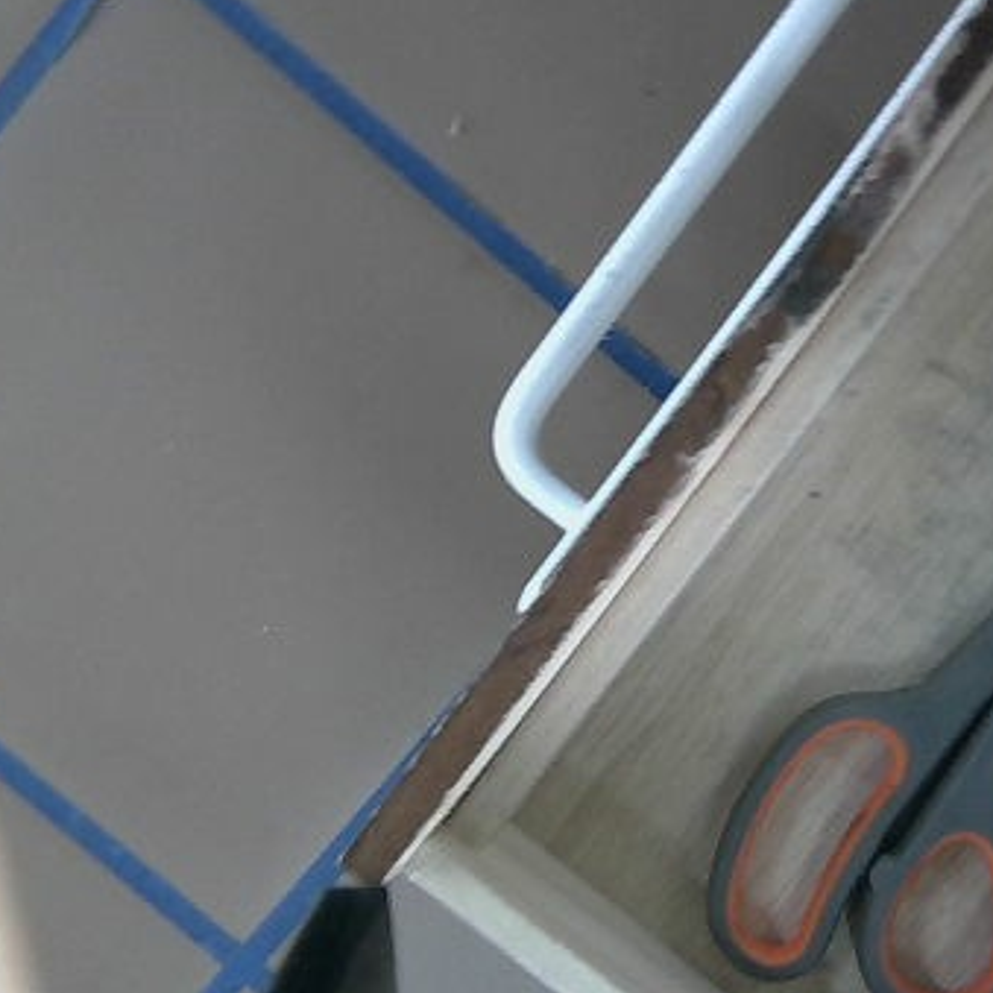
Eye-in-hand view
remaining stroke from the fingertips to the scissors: 6 in
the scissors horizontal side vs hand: right
